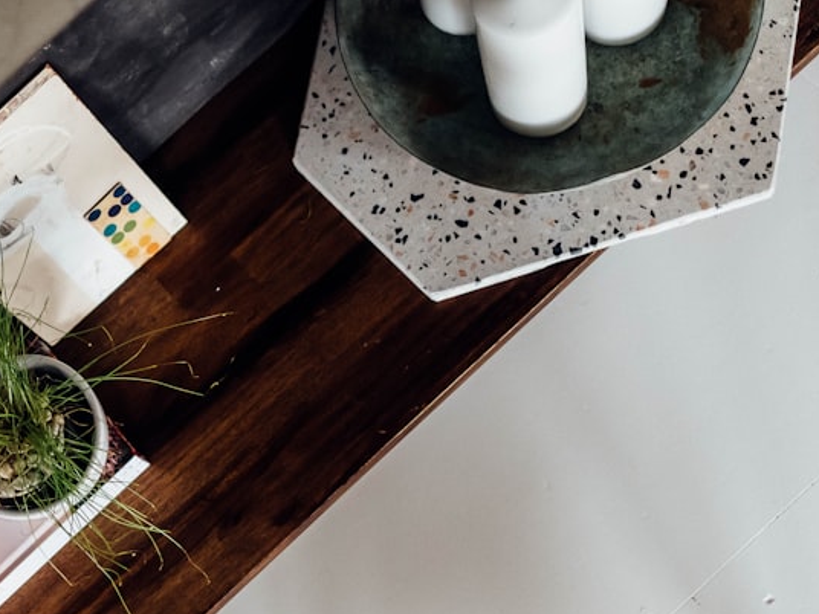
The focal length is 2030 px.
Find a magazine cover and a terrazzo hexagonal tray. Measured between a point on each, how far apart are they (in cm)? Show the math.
Magazine cover: pixel (42, 206), depth ≈ 144.2 cm
Terrazzo hexagonal tray: pixel (538, 223), depth ≈ 145.3 cm
Gap across the image ≈ 35.4 cm
Depth gap = 145.3 − 144.2 = 1.1 cm
Distance = √(gap across the image² + depth gap²) = √(35.4² + 1.1²) = 35.4 cm
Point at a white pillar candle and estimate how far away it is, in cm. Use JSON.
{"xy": [532, 38], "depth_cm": 127.3}
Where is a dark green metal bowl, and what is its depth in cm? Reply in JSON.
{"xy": [616, 78], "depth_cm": 138.6}
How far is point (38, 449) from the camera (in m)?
1.376
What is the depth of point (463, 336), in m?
1.498
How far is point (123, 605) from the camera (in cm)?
147.7
